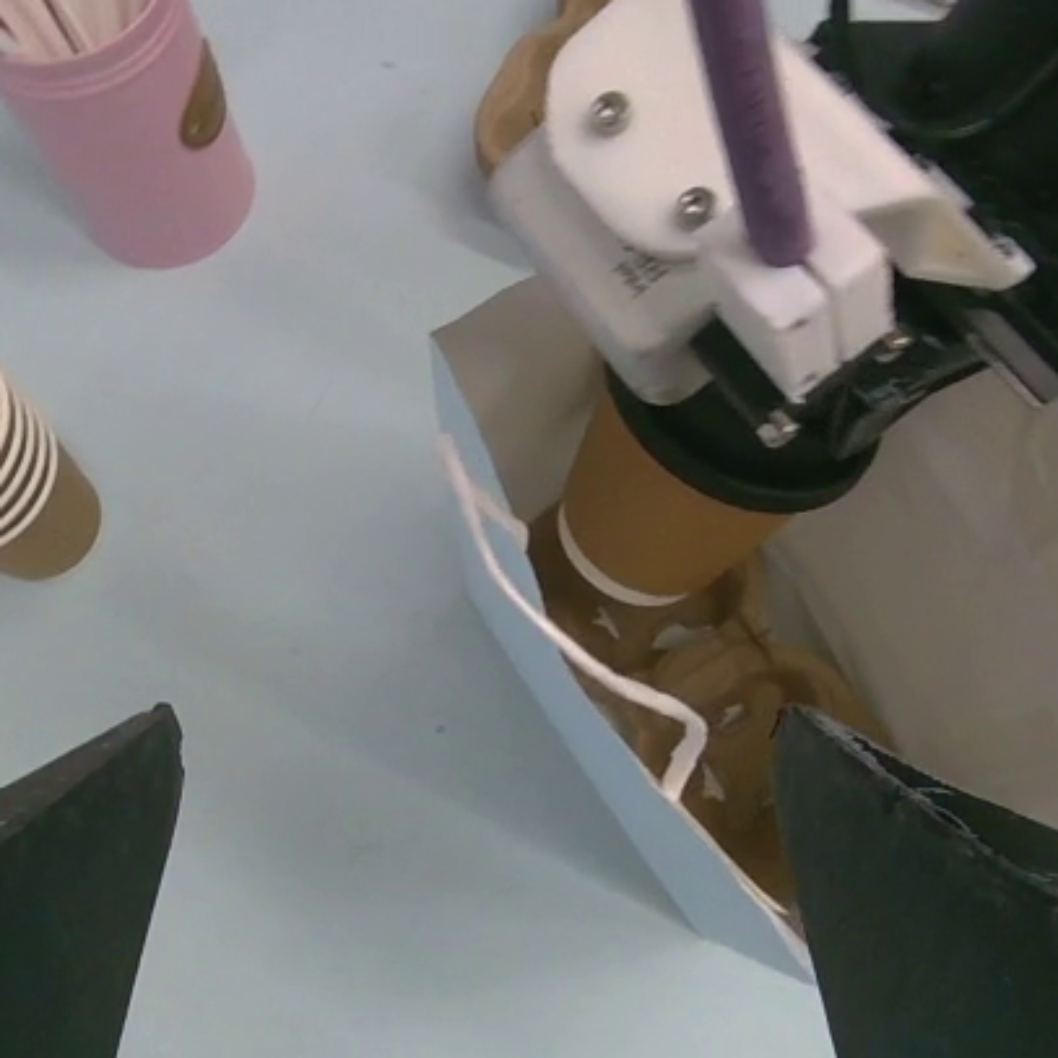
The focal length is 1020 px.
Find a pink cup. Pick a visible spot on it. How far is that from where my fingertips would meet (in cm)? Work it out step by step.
Where the fingertips would meet: pixel (469, 729), depth ~ 14.9 cm
Pink cup: pixel (128, 120), depth ~ 48.5 cm
Ahead = object depth - fingertip depth = 48.5 - 14.9 = 33.6 cm
Right of the fingertips ~ -16.8 cm
Down from the fingertips ~ -25.2 cm
Straight-line distance = sqrt(ahead**2 + right**2 + down**2) = sqrt(33.6**2 + (-16.8)**2 + (-25.2)**2) = 45.2 cm
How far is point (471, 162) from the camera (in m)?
0.600
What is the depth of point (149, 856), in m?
0.135
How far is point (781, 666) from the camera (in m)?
0.466
